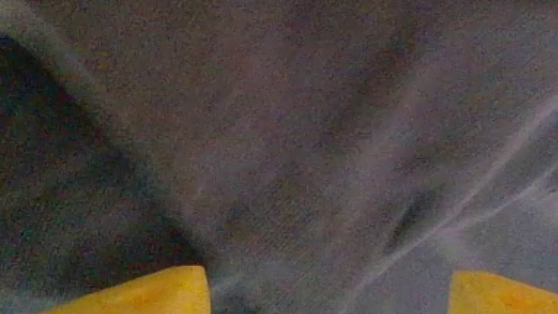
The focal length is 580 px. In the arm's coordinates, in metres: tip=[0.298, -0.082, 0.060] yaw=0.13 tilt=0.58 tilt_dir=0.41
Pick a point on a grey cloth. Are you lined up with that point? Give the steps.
Grey cloth: at (338, 21)
Where the gripper would land: (252, 219)
Error right in the image ≈ 0.022 m
Error up in the image ≈ 0.037 m
Image right, in the arm's axes = (cos(yaw), sin(yaw)) = (cos(0.13), sin(0.13)) = (0.992, 0.130)
Image up, in the arm's axes = (-sin(yaw), cos(yaw)) = (-0.130, 0.992)
Move = error right × image right + error up × image up = 0.022 × (0.992, 0.130) + 0.037 × (-0.130, 0.992) = (0.017, 0.040) m
New position = tip + move = (0.298, -0.082) + (0.017, 0.040) = (0.315, -0.042) m
Distance to move = √(0.017² + 0.040²) = 0.043 m
Lined up (within 0.02 m)? 0.043 ≥ 0.02, so no
